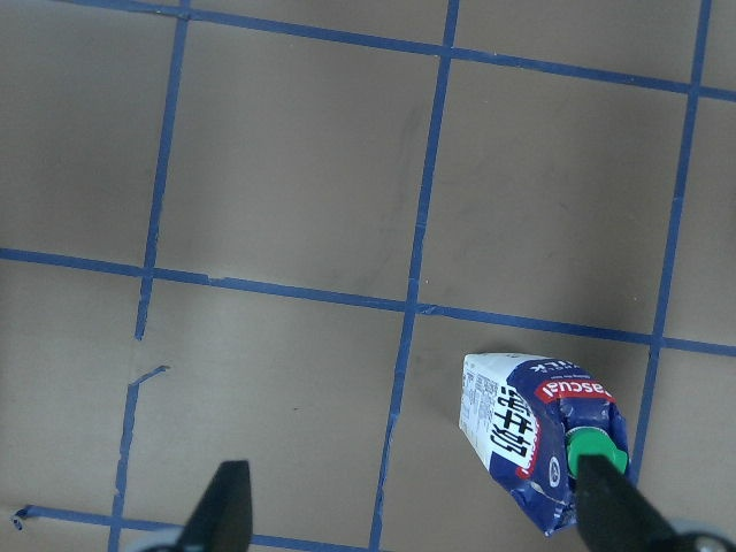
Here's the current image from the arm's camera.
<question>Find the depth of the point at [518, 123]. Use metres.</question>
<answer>Approximately 0.496 m.</answer>
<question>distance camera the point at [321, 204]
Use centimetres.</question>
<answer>About 49.4 cm from the camera.</answer>
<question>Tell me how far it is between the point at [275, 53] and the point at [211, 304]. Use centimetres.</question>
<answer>Roughly 23.8 cm in a straight line.</answer>
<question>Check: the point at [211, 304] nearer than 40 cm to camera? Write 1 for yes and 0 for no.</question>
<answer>0</answer>
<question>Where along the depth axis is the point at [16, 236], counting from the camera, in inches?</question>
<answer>The point at [16, 236] sits about 19.1 in away.</answer>
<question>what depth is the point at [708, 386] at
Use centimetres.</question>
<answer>Maybe 51.3 cm.</answer>
